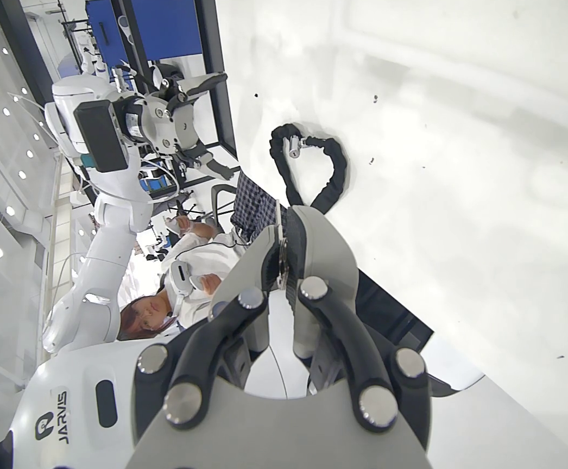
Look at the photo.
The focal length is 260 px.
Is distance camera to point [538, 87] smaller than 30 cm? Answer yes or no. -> Yes.
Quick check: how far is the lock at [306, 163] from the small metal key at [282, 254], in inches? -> Roughly 16.2 in.
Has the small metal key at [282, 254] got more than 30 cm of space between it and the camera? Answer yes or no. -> No.
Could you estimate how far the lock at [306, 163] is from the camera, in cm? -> Roughly 49.8 cm.
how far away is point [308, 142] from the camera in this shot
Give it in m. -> Roughly 0.422 m.
